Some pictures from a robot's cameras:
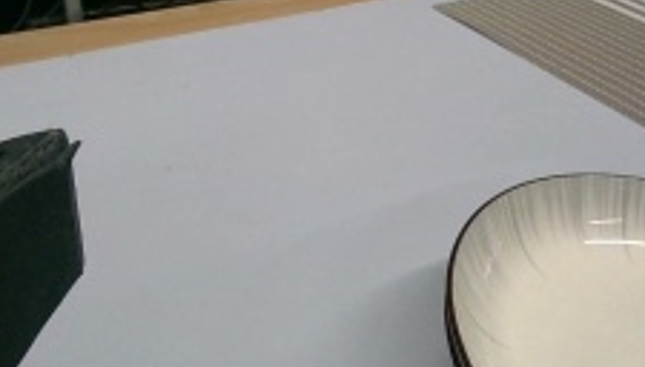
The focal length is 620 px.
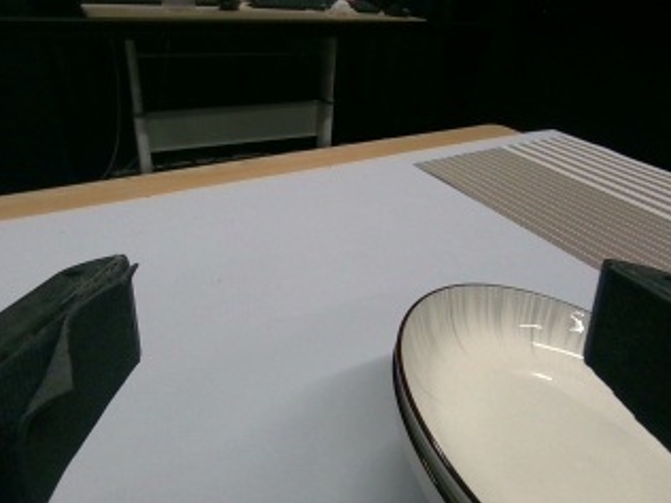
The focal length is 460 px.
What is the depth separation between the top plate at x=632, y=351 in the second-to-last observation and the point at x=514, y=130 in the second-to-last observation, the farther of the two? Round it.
5in.
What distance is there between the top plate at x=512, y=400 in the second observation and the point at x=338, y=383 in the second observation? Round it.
4in.
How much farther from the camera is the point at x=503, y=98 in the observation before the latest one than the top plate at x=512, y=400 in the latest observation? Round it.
6in.
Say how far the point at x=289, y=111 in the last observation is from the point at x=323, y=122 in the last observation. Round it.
6in.
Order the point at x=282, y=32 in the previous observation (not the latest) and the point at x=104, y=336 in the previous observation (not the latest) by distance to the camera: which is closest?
The point at x=104, y=336 in the previous observation (not the latest).
